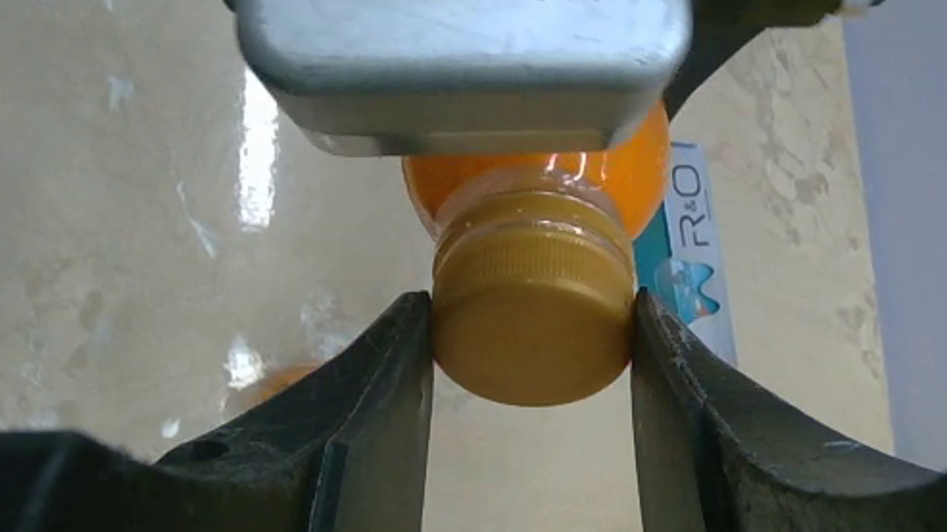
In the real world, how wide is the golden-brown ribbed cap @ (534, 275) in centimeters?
roughly 3.6 cm
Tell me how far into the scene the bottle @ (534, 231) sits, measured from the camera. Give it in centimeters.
Approximately 13.9 cm.
